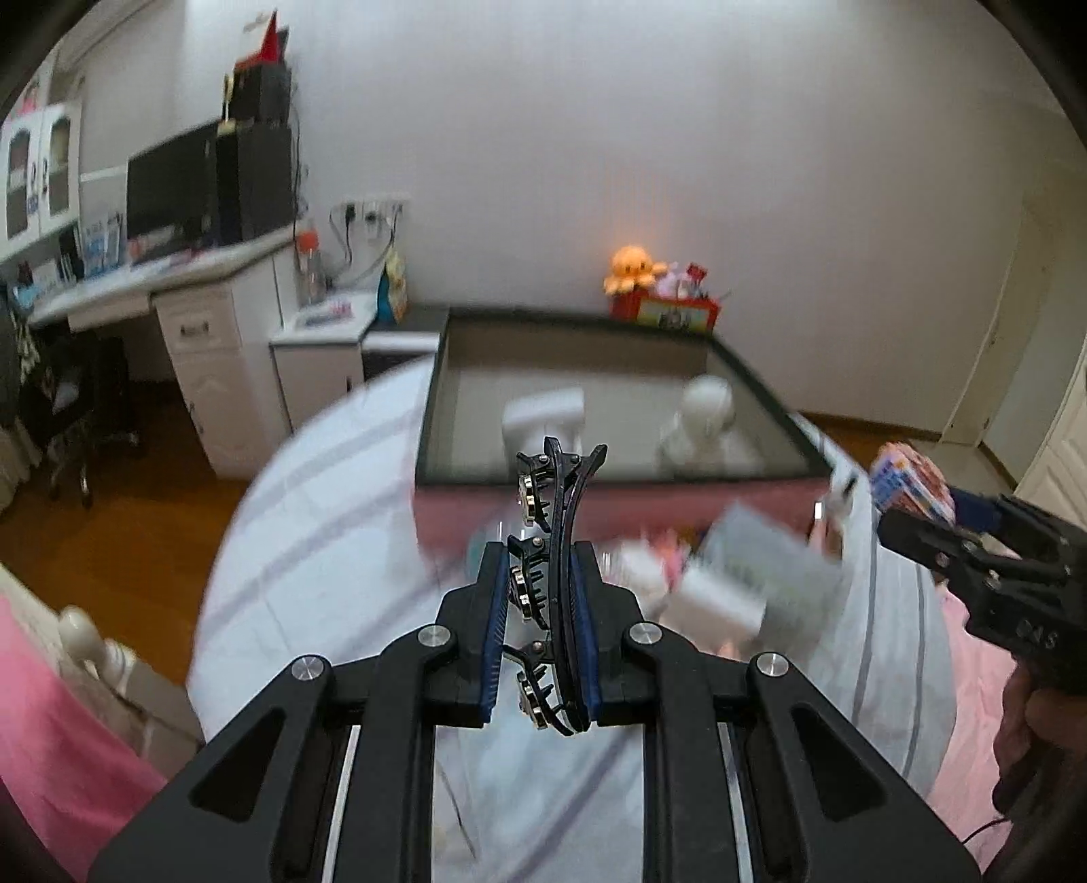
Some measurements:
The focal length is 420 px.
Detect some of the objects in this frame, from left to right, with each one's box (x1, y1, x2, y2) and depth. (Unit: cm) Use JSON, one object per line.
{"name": "white desk", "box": [188, 359, 955, 883], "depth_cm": 21.9}
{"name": "black speaker", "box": [215, 123, 294, 245], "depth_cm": 81.5}
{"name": "pink storage box", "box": [414, 310, 832, 554], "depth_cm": 42.2}
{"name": "orange octopus plush toy", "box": [603, 246, 668, 296], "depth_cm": 121.3}
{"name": "red box", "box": [611, 288, 719, 331], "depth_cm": 124.8}
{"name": "white figurine", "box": [660, 375, 735, 471], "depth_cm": 29.1}

